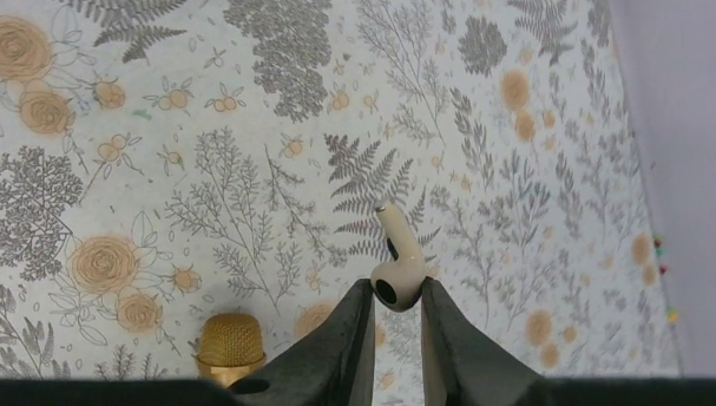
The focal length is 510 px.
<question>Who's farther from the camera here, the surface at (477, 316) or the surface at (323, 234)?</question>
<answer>Of the surface at (477, 316) and the surface at (323, 234), the camera is farther from the surface at (477, 316).</answer>
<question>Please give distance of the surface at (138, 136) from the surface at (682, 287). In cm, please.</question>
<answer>The estimated distance from the surface at (682, 287) to the surface at (138, 136) is 69.5 cm.</answer>
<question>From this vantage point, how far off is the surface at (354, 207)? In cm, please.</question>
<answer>Along the camera's viewing axis, the surface at (354, 207) is 45.1 cm out.</answer>
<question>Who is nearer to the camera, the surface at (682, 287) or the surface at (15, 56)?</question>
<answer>Weighing the surface at (682, 287) against the surface at (15, 56) for camera distance, the nearer is the surface at (15, 56).</answer>
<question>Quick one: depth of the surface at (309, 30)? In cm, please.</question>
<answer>The z-distance from the camera to the surface at (309, 30) is 43.0 cm.</answer>
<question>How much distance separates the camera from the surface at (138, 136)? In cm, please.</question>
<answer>The camera is separated from the surface at (138, 136) by 37.4 cm.</answer>
